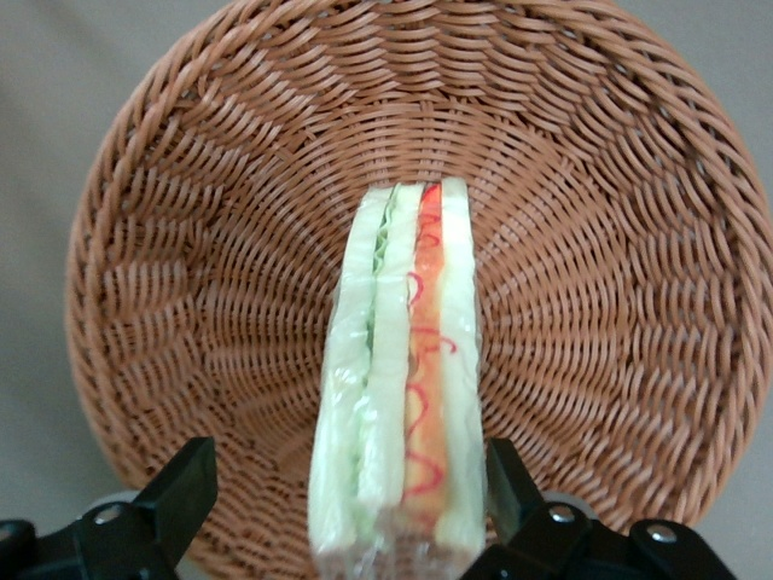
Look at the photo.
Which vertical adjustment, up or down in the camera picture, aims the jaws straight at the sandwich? up
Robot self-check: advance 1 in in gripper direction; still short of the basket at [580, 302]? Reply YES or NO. YES
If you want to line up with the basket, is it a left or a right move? right
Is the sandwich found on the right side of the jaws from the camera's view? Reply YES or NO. YES
